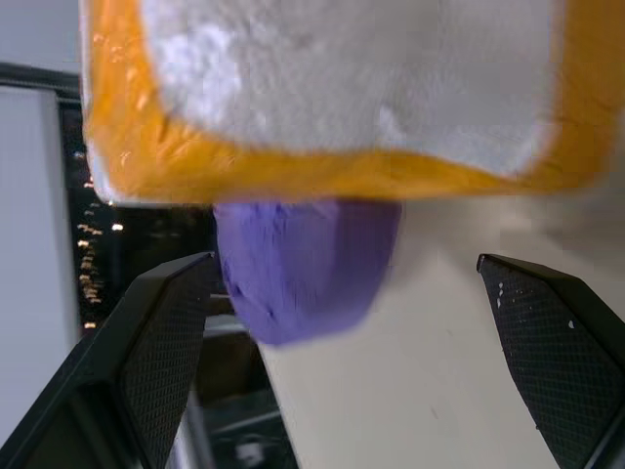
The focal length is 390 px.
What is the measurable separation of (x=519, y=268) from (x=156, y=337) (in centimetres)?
7.6

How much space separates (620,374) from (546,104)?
44 mm

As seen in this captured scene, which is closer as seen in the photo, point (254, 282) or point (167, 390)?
point (167, 390)

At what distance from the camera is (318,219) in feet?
0.374

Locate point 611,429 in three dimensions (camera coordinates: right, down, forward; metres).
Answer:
(0.047, 0.030, 0.060)

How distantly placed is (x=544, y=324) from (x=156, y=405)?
0.242ft

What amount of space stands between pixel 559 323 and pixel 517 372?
0.018 m

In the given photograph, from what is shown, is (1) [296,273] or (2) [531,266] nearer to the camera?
(2) [531,266]

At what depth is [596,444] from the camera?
0.062 metres

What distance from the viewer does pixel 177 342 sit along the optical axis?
0.074 m

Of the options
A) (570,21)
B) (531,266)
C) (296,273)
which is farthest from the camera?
(296,273)

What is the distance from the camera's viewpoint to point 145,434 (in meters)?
0.063

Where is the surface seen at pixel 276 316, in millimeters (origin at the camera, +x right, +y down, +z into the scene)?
(-13, 29, 140)

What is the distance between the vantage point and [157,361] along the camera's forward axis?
0.066m

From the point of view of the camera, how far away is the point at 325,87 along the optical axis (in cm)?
6.3

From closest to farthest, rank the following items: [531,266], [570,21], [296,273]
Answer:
[570,21] < [531,266] < [296,273]

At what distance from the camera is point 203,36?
0.064m

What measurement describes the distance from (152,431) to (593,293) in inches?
3.31

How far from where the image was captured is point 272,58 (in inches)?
2.51

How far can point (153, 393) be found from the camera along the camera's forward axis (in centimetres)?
6.5

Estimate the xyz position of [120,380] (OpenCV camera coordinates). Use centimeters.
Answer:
(-2.8, 2.1, 5.7)

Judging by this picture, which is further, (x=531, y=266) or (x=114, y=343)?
(x=531, y=266)
